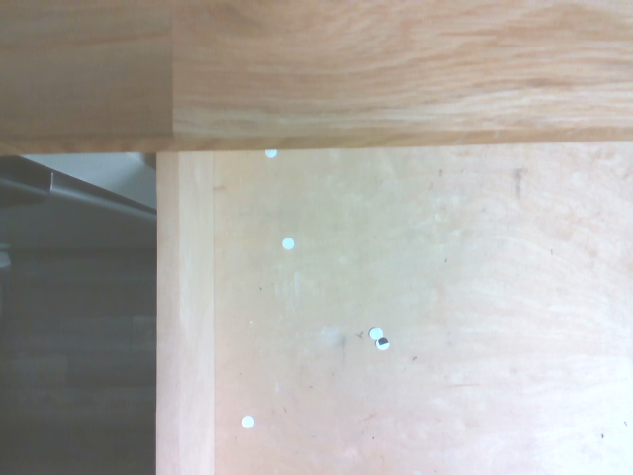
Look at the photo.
How far does the camera sit from the drawer floor at (416, 327) in centimetres?
Answer:
39.9
What distance is the spot at (329, 311) from the camera at in centimetres?
Answer:
39.7
What is the direct line distance between the drawer floor at (416, 327) and the spot at (257, 298) in centimetres?
Answer:
10.7
How far is the spot at (263, 220) from where the picture was taken in centimetres?
Answer:
39.1
How far is the spot at (573, 430) from me, looking through this camera in centimetres?
Answer:
39.4
What's the depth of the spot at (296, 422) in this frame in centimetres?
Answer:
39.2
From the camera, how far is the spot at (257, 298) in centimetres?
Answer:
39.0
